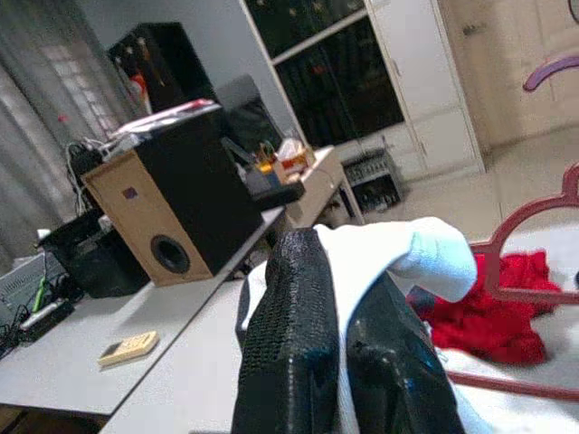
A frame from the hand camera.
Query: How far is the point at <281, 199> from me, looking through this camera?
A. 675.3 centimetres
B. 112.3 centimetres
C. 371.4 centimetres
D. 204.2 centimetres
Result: B. 112.3 centimetres
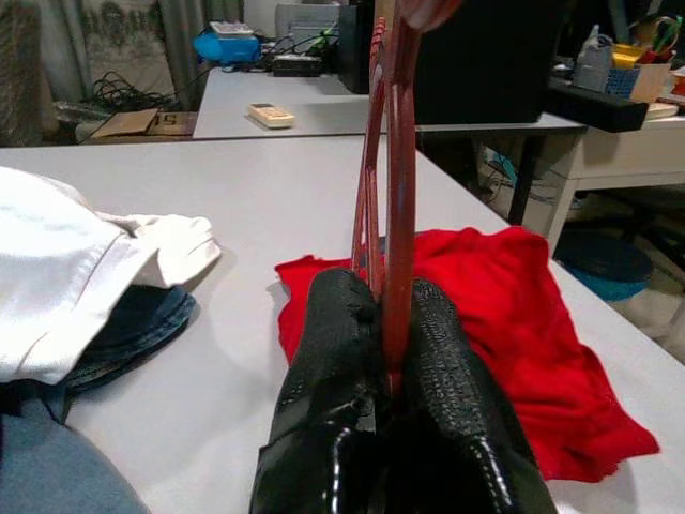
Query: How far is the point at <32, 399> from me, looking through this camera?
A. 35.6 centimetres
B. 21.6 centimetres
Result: B. 21.6 centimetres
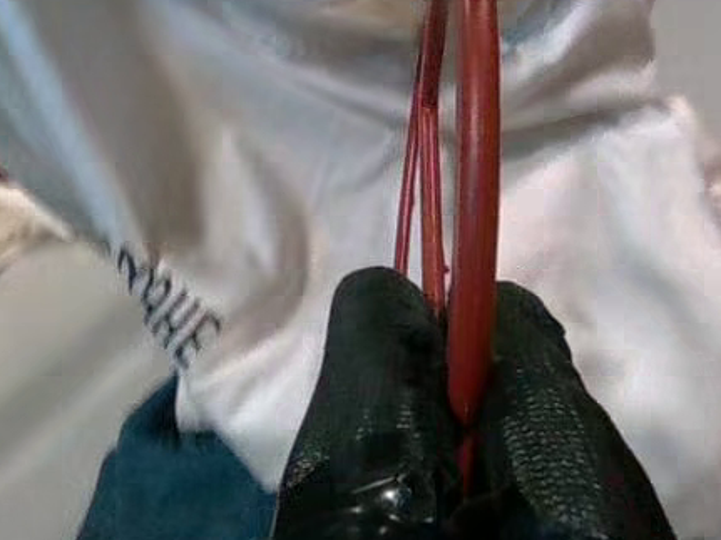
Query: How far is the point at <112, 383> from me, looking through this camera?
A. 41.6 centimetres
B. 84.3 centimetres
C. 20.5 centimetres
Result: A. 41.6 centimetres
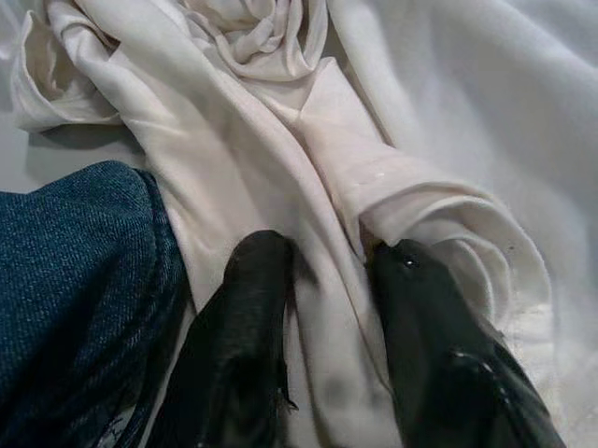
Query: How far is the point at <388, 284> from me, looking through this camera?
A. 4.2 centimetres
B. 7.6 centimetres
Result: B. 7.6 centimetres
